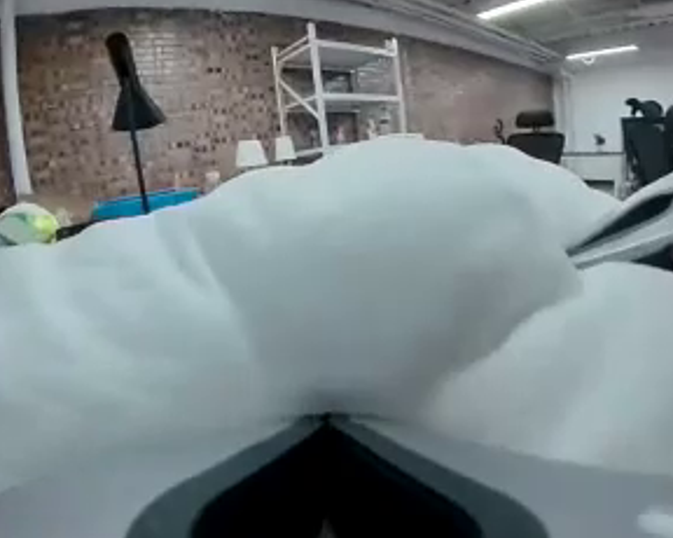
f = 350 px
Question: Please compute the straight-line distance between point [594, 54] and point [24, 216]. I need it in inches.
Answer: It comes to 263.6 in.

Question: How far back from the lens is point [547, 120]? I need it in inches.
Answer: 107.7 in from the camera.

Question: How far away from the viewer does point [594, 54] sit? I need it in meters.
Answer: Depth: 4.244 m.

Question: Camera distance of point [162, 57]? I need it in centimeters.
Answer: 233.1 cm, roughly.

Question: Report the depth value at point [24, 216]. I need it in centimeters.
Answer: 49.9 cm from the camera.

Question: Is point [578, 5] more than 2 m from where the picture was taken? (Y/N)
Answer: Y

